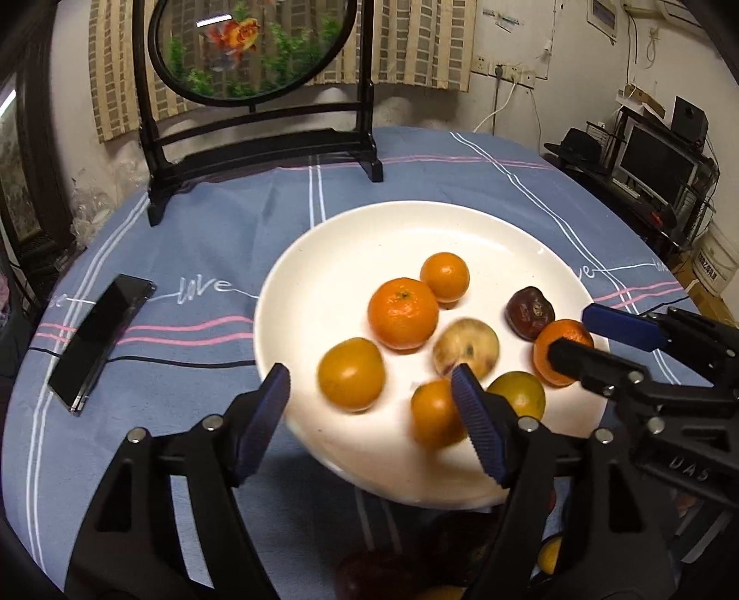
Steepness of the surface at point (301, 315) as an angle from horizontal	32 degrees
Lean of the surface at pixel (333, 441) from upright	36 degrees
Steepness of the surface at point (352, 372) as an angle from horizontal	22 degrees
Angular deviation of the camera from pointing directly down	41 degrees
